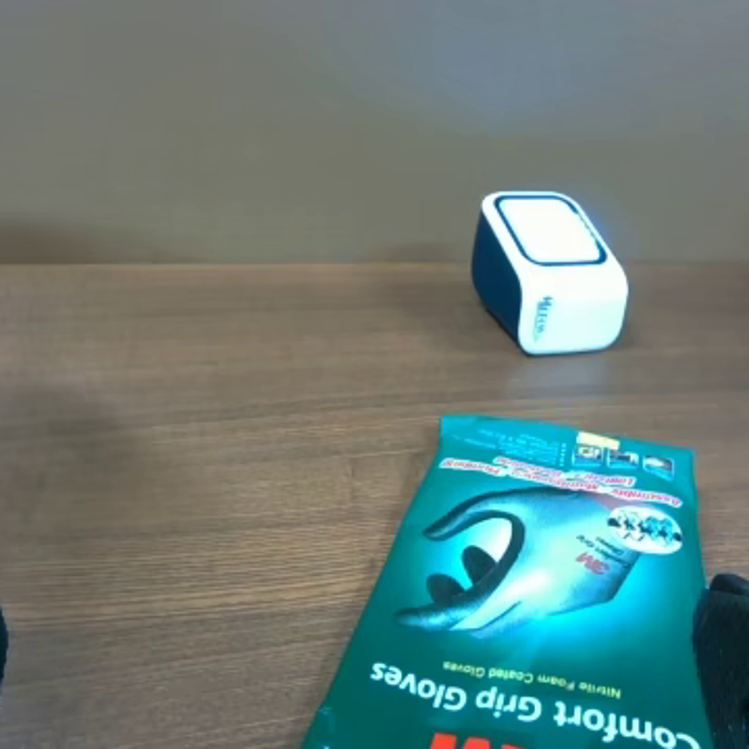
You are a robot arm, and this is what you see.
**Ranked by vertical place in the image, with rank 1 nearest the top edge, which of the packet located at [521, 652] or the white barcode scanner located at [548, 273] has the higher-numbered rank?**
The packet.

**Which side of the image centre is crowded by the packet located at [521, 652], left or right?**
Right.

